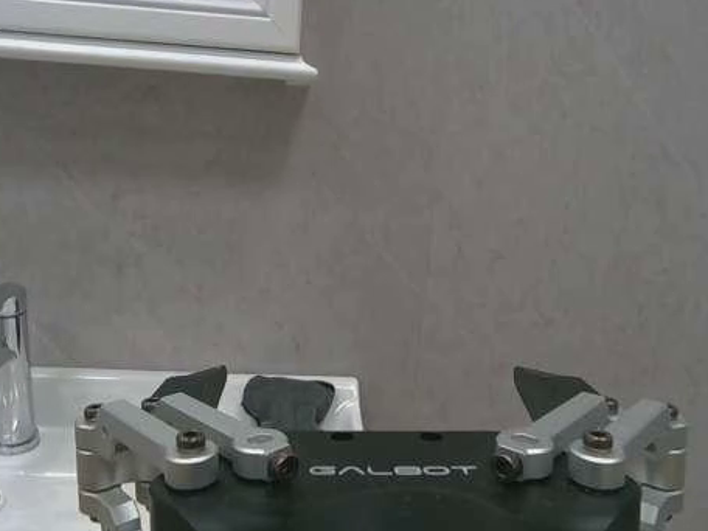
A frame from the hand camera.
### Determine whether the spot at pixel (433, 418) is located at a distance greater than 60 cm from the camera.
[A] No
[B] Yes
B

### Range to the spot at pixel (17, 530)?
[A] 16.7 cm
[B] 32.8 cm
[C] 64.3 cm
C

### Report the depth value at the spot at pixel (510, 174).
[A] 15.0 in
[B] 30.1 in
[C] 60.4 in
B

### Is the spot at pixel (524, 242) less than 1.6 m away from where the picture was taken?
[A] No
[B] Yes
B

